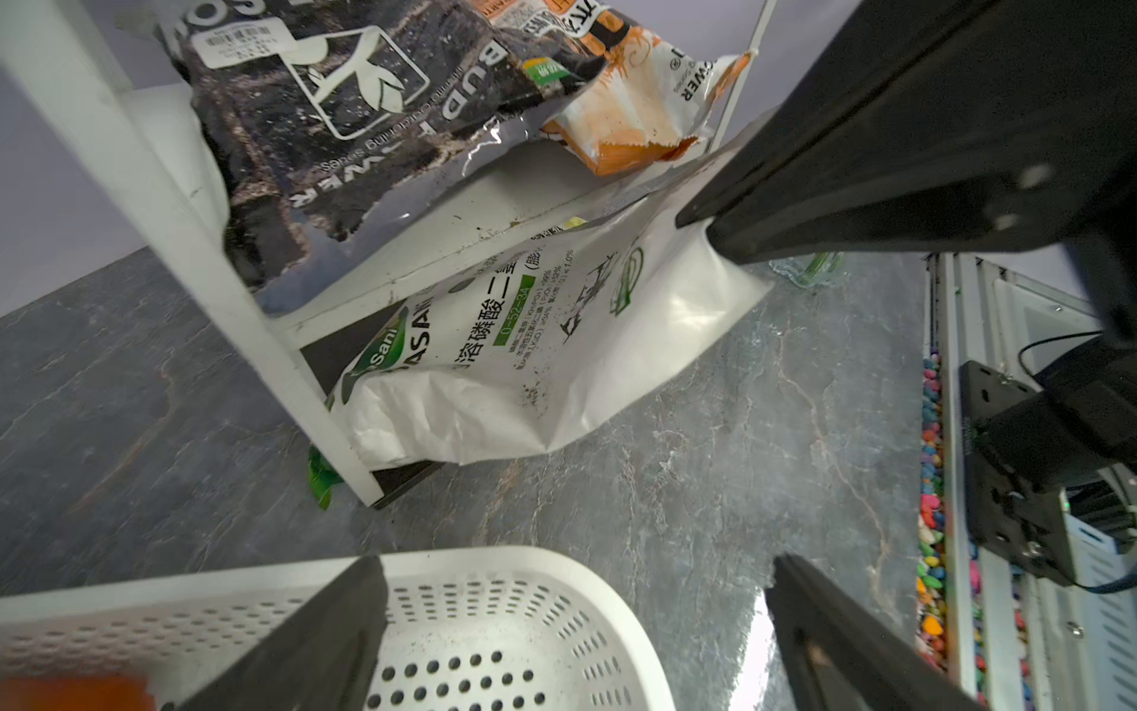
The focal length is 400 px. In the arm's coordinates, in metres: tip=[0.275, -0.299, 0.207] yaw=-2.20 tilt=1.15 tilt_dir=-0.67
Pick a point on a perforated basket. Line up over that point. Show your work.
Perforated basket: at (511, 630)
Where the gripper would land: (543, 649)
Offset right in the picture ≈ -0.019 m
Offset up in the picture ≈ 0.008 m
Picture right, in the arm's axes = (cos(yaw), sin(yaw)) = (cos(-2.20), sin(-2.20)) = (-0.589, -0.808)
Picture up, in the arm's axes = (-sin(yaw), cos(yaw)) = (0.808, -0.589)
Move = offset right × picture right + offset up × picture up = -0.019 × (-0.589, -0.808) + 0.008 × (0.808, -0.589) = (0.018, 0.011) m
Goal = tip + move = (0.275, -0.299) + (0.018, 0.011) = (0.293, -0.288) m
Distance to move = √(0.018² + 0.011²) = 0.021 m
Lined up before the move (within 0.02 m)? 0.021 ≥ 0.02, so no
